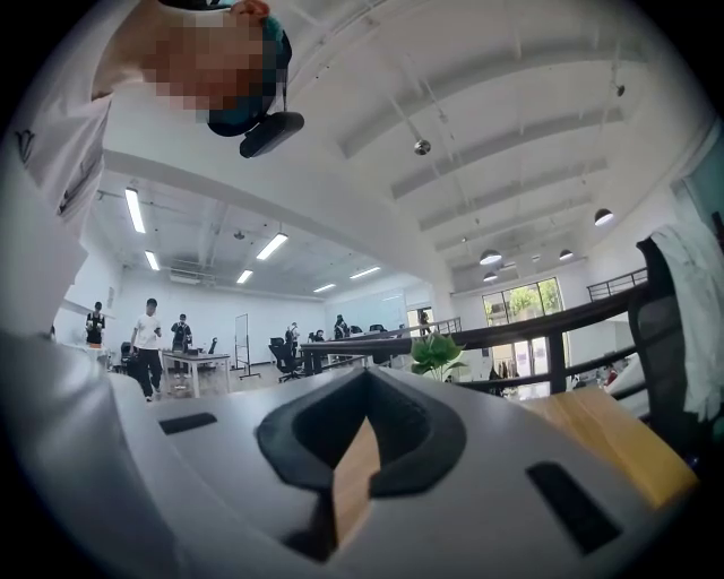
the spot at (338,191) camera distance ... 1.99 m
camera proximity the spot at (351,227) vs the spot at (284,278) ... The spot at (351,227)
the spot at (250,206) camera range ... 1.21 m
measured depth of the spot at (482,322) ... 5.48 m
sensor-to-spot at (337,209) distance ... 1.91 m
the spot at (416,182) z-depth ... 3.01 m
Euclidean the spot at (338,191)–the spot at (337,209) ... 0.30 m
